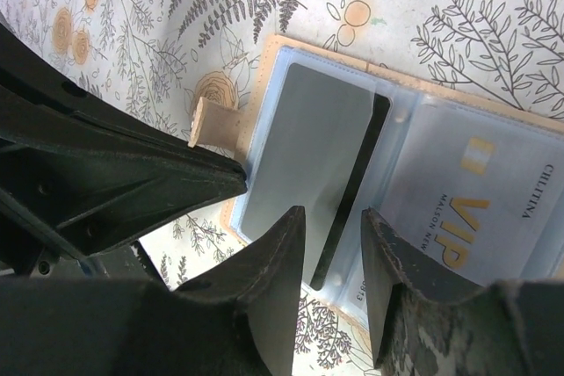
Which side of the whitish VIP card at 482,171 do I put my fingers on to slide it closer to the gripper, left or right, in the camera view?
right

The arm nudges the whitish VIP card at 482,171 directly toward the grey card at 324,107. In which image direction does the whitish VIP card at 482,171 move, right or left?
left

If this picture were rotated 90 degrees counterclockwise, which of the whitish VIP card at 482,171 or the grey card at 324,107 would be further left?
the grey card

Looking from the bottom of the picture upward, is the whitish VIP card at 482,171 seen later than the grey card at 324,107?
no

